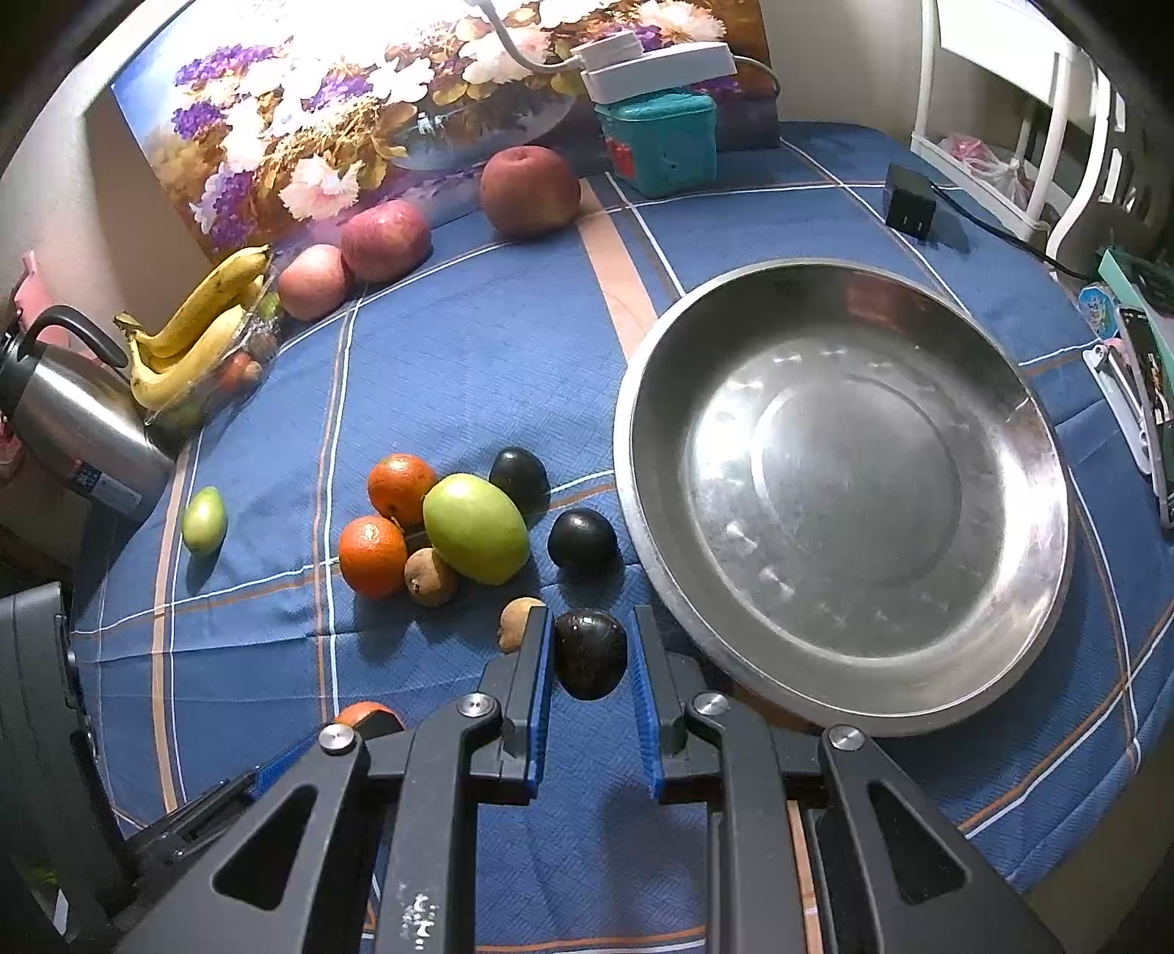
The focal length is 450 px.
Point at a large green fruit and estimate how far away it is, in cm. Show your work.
Position in the image: (475, 525)
Endpoints: (433, 487), (517, 570)
Size in pixels = sqrt((517 - 433)^2 + (570 - 487)^2) = 118 px
True size: about 5.0 cm
Depth = focal length * true size / size in pixels = 450 * 5.0 / 118 = 19.1 cm
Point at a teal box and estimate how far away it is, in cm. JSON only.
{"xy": [662, 137], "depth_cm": 25.1}
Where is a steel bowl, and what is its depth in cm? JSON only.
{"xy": [841, 481], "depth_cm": 18.7}
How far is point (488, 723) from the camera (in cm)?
7.4
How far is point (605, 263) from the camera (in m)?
0.272
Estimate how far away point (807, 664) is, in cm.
15.5
